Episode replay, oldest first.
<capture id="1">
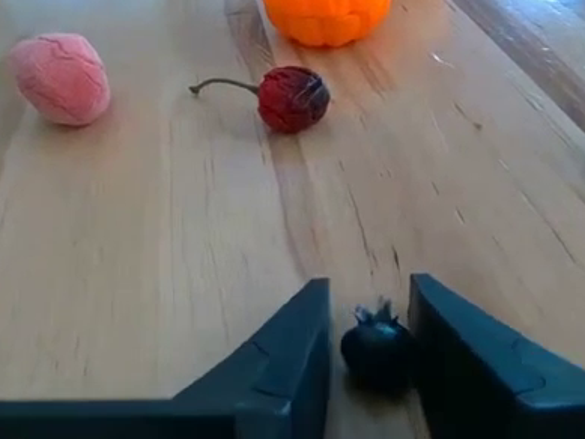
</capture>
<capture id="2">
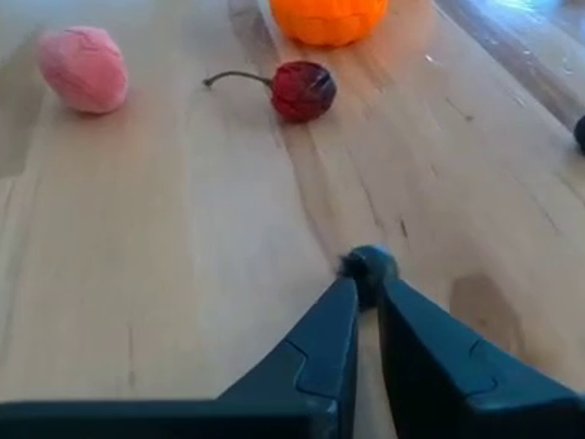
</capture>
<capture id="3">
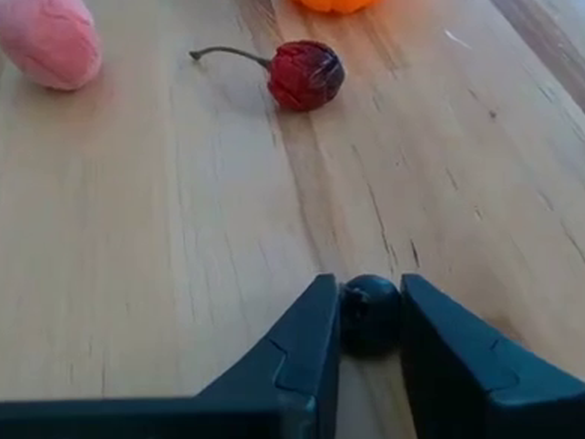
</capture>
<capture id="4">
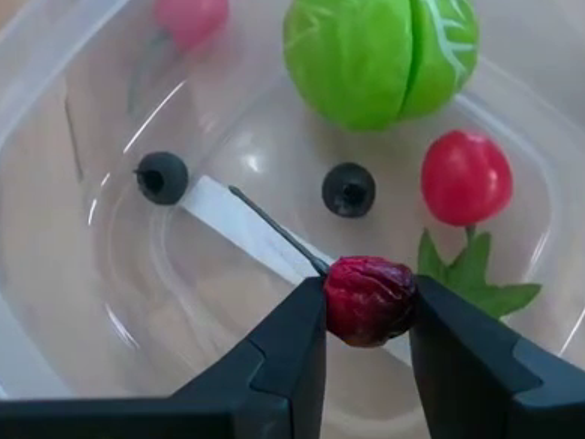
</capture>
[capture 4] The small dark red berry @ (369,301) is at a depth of 9.5 centimetres.
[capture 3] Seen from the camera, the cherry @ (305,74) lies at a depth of 14.5 centimetres.
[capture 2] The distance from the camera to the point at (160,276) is 12.9 centimetres.
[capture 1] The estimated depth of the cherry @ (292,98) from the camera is 15.6 centimetres.
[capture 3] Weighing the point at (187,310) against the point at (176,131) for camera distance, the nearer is the point at (187,310).
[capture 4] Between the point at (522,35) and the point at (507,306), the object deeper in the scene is the point at (522,35).
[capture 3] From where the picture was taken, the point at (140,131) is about 14.9 centimetres away.
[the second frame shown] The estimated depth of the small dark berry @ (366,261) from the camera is 11.4 centimetres.
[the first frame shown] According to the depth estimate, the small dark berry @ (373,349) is 9.6 centimetres from the camera.
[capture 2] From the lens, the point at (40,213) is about 14.9 centimetres away.
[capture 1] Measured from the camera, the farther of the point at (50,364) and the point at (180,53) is the point at (180,53).
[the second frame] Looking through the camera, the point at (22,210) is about 15.0 centimetres away.
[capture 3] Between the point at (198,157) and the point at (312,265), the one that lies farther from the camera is the point at (198,157).
